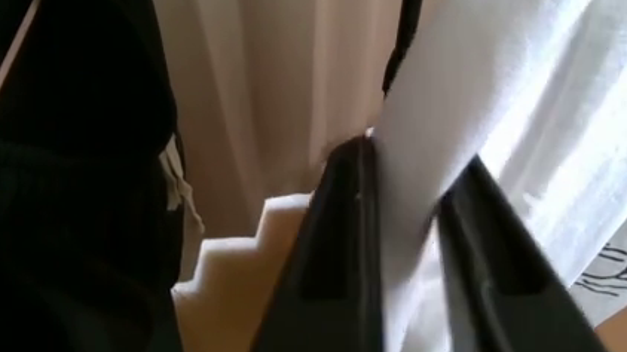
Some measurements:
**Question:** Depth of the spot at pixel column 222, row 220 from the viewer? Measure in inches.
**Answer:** roughly 45.7 inches

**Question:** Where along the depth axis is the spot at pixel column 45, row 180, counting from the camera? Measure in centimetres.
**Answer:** roughly 22.6 centimetres

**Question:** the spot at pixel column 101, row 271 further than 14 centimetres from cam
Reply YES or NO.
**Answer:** YES

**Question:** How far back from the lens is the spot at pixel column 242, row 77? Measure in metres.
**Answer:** roughly 0.882 metres

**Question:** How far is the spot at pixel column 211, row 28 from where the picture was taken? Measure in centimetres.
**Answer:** roughly 77.2 centimetres

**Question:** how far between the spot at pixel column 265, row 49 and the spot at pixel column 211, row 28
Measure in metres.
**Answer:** roughly 0.114 metres

